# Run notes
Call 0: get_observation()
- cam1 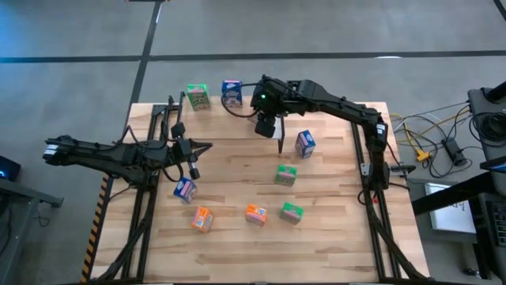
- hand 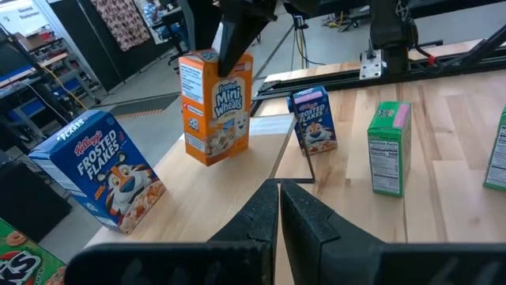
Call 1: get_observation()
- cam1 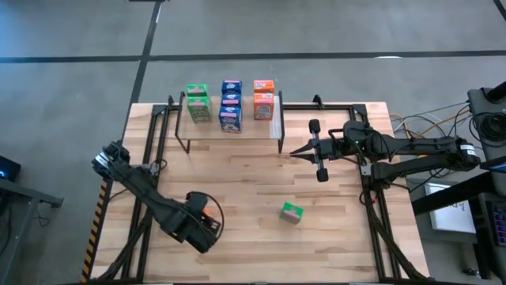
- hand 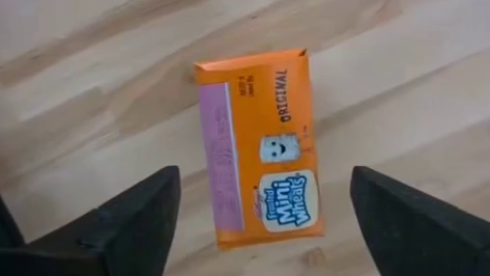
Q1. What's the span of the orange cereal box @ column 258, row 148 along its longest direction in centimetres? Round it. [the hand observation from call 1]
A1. ~7 centimetres

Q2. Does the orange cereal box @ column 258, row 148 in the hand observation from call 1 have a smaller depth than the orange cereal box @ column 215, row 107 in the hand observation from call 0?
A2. yes

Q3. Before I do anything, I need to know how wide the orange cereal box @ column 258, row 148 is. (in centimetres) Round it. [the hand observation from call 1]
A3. ~4 centimetres

